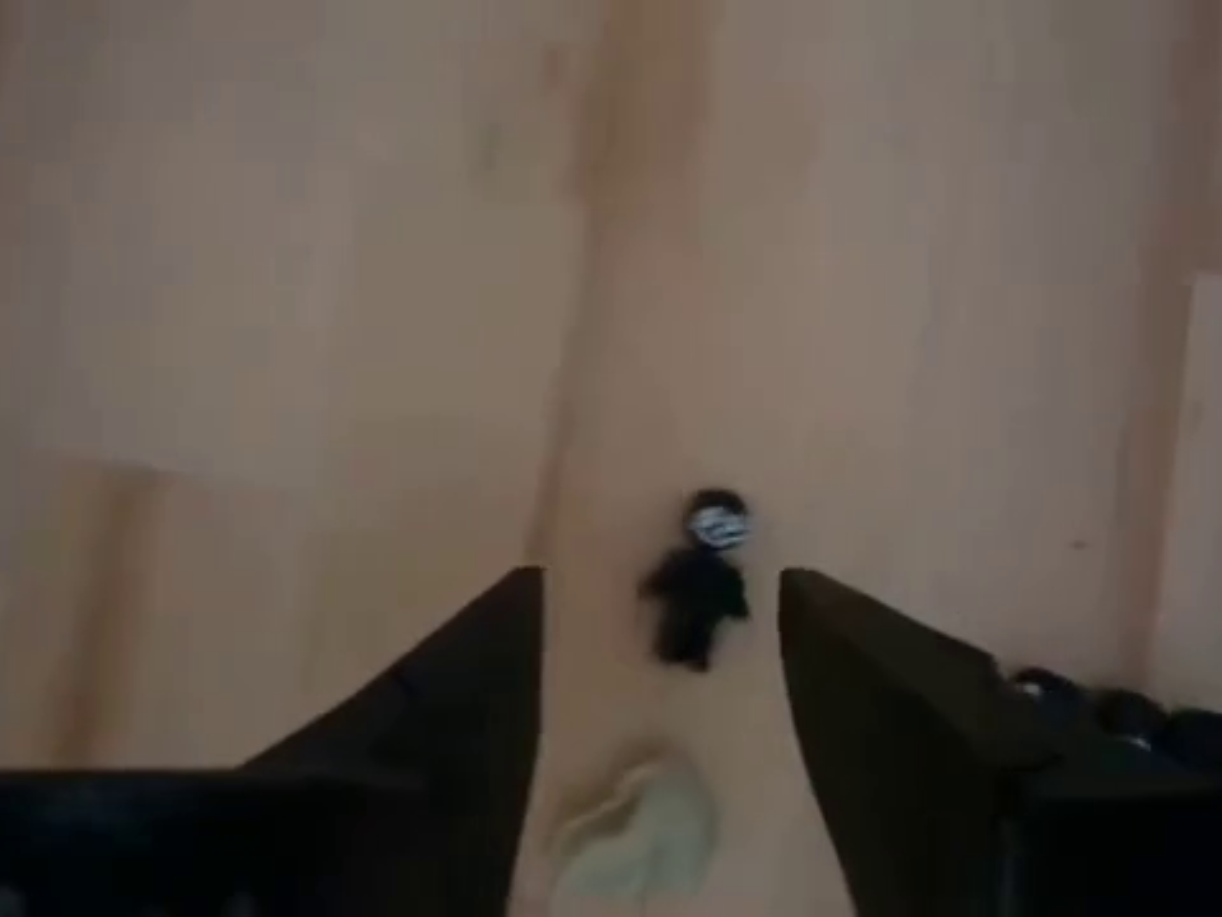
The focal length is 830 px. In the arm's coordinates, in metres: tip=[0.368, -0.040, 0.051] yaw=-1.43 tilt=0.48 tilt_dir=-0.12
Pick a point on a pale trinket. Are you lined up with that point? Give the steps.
Pale trinket: at (640, 829)
Spot straight below the gripper: (623, 592)
Gap right in the image ≈ 0.004 m
Gap up in the image ≈ -0.046 m
Image right, in the arm's axes = (cos(yaw), sin(yaw)) = (cos(-1.43), sin(-1.43)) = (0.140, -0.990)
Image up, in the arm's axes = (-sin(yaw), cos(yaw)) = (0.990, 0.140)
Move = gap right · image right + gap up · image up = 0.004 · (0.140, -0.990) + (-0.046) · (0.990, 0.140) = (-0.045, -0.010) m
Target = tip + move = (0.368, -0.040) + (-0.045, -0.010) = (0.323, -0.050) m
Length of the move = √((-0.045)² + (-0.010)²) = 0.046 m
Lined up (within 0.02 m)? 0.046 ≥ 0.02, so no
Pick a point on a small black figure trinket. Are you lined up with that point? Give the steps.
Small black figure trinket: at (696, 584)
Spot straight below the gripper: (623, 592)
Gap right in the image ≈ 0.013 m
Gap up in the image ≈ 0.002 m
Image right, in the arm's axes = (cos(yaw), sin(yaw)) = (cos(-1.43), sin(-1.43)) = (0.140, -0.990)
Image up, in the arm's axes = (-sin(yaw), cos(yaw)) = (0.990, 0.140)
Move = gap right · image right + gap up · image up = 0.013 · (0.140, -0.990) + 0.002 · (0.990, 0.140) = (0.004, -0.013) m
Target = tip + move = (0.368, -0.040) + (0.004, -0.013) = (0.372, -0.053) m
Length of the move = √(0.004² + (-0.013)²) = 0.014 m
Lined up (within 0.02 m)? 0.014 < 0.02, so yes
